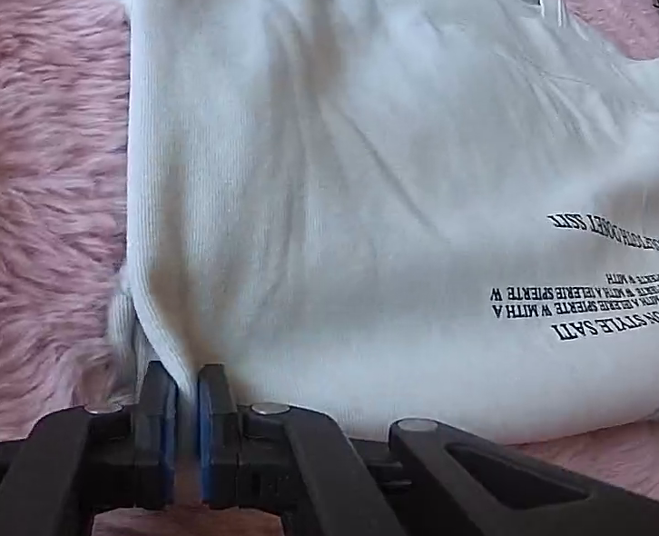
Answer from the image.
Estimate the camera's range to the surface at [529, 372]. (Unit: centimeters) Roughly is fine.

roughly 20 cm

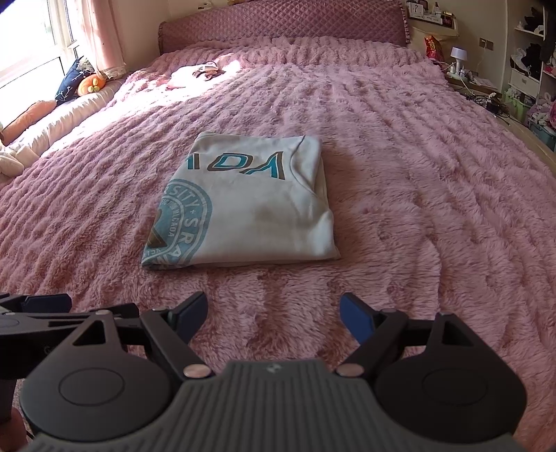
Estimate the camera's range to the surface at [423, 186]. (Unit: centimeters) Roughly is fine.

roughly 38 cm

